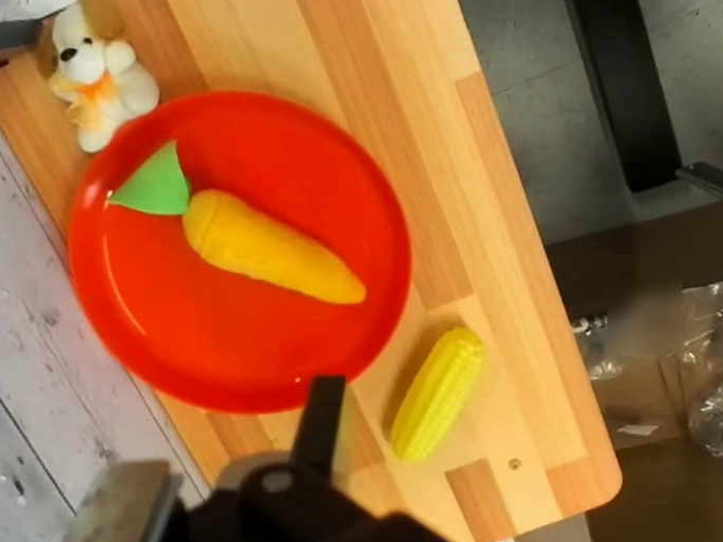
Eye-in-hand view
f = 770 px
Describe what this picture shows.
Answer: A gripper is above a wooden table holding a red plate with an orange-yellow toy carrot on it, a yellow toy corn cob and a small plush dog.
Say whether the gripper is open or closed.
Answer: The gripper looks open, with its blurry fingers apart, though they are only partly in view.
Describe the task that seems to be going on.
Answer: The gripper seems to be moving toy vegetables onto or off a plate, though the exact goal isn't clear.
How far is point <300, 348> from me, looking through this camera? Use mm.
Answer: 456 mm.
